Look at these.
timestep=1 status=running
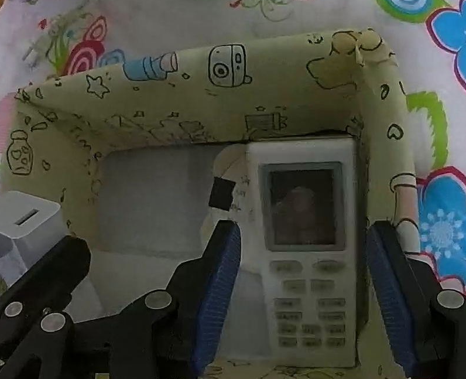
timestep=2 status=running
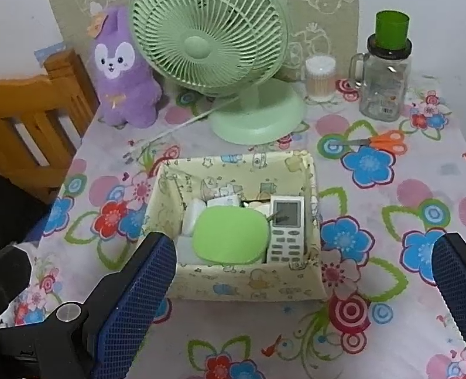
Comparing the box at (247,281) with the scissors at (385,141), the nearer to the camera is the box.
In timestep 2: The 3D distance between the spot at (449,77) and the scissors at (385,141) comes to 28.1 cm.
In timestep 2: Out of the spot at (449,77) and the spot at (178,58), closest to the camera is the spot at (178,58).
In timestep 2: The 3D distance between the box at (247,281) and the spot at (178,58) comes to 28.4 cm.
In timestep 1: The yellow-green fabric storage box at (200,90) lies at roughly 15.4 cm from the camera.
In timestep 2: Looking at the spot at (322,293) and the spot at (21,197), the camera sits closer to the spot at (322,293).
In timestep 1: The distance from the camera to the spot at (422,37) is 20.5 cm.
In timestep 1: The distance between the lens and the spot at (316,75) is 13.5 cm.
